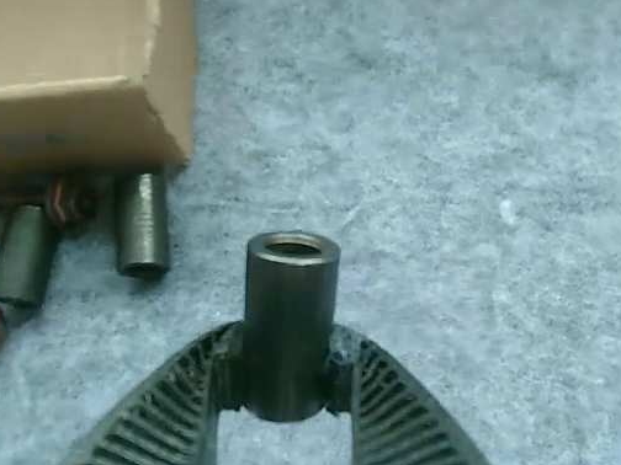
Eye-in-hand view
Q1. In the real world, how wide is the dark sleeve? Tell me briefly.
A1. Best guess: 1.7 cm.

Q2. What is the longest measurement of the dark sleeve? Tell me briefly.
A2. Around 3.7 cm, longest side.

